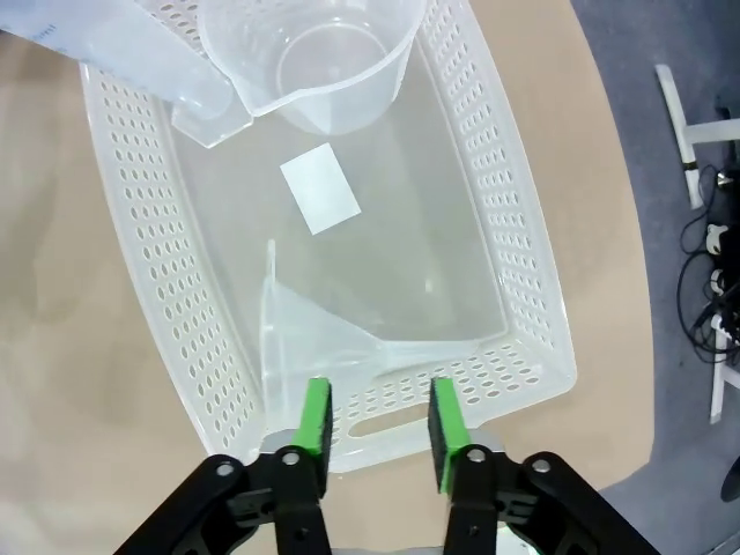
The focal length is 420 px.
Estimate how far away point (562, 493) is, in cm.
8.4
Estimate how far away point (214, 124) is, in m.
0.26
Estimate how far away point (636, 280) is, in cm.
27.8
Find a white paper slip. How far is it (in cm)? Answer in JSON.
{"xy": [320, 189], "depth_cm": 26.6}
